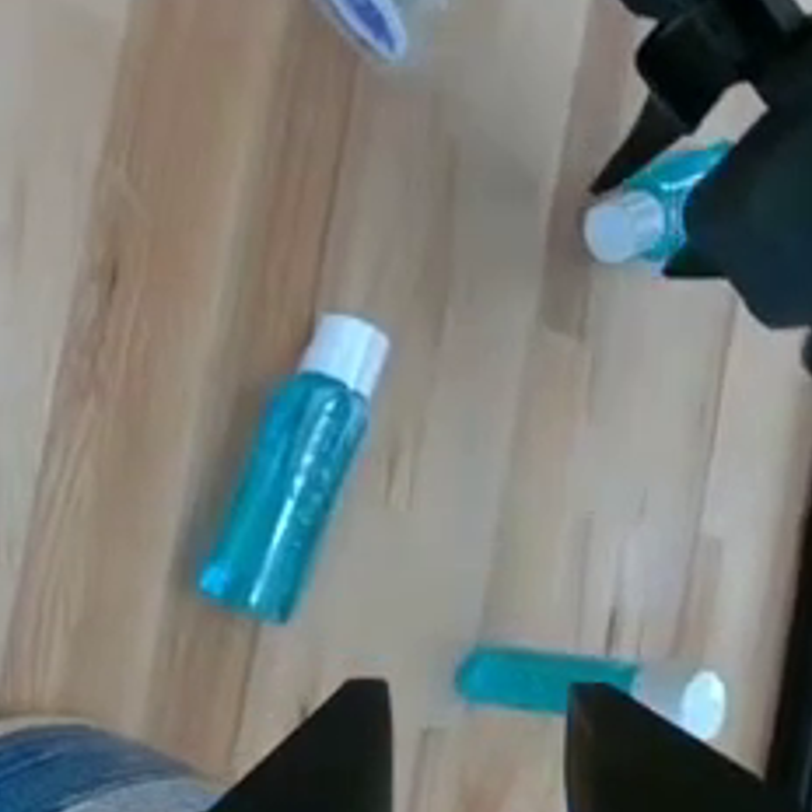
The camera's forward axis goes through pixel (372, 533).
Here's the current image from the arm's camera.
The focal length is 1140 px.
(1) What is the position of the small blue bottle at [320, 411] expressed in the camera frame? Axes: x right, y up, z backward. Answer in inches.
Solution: (-0.6, 1.4, -12.7)
